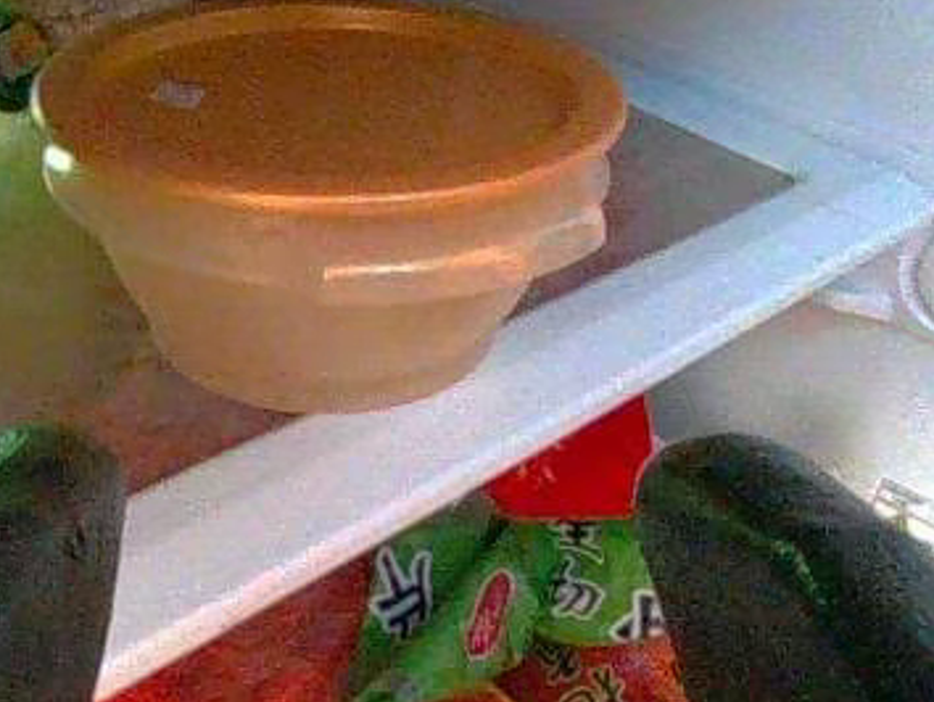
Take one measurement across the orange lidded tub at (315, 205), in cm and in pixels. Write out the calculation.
True size ≈ 11.5 cm
Opposite edges: (59, 205), (605, 205)
Apparent size = 605 - 59 = 546 px
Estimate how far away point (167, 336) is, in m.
0.24
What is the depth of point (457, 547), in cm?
37.0
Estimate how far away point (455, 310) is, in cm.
22.3
